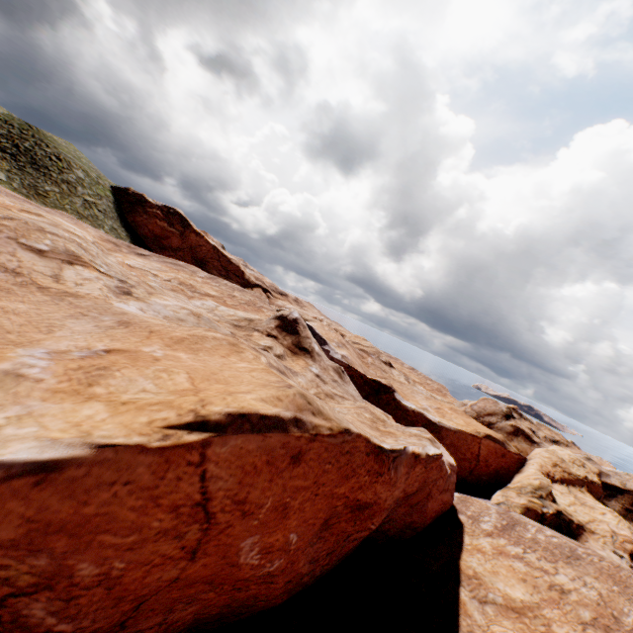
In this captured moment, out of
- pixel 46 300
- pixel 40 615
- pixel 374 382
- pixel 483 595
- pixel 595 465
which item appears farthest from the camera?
pixel 595 465

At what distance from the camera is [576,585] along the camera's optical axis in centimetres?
1531

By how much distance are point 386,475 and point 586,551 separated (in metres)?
15.0

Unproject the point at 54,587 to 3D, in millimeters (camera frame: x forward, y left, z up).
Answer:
(5594, 4624, -4798)

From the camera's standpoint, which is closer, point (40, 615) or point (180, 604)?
point (40, 615)

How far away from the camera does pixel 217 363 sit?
33.2 ft

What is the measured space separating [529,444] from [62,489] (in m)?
51.0

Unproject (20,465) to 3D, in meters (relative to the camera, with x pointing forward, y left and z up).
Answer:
(4.66, 4.36, -2.19)

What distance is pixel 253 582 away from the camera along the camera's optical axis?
9.05 m

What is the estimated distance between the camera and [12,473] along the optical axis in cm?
460

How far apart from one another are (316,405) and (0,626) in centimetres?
730

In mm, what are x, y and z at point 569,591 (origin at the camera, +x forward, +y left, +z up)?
(15016, -11989, -13068)

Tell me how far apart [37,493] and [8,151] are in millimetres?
47822

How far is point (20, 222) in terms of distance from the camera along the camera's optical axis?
571 inches

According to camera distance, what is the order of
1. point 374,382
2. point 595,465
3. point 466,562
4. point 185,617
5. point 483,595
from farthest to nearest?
1. point 595,465
2. point 374,382
3. point 466,562
4. point 483,595
5. point 185,617

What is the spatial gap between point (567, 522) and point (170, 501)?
31678mm

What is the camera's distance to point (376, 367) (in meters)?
42.2

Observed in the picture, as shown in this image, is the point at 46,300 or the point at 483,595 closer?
the point at 46,300

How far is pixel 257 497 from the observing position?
741 cm

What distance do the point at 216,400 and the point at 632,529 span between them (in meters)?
36.5

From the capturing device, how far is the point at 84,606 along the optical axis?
6.11 metres

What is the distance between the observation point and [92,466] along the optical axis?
5.21 m

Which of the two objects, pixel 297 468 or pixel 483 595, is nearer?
pixel 297 468
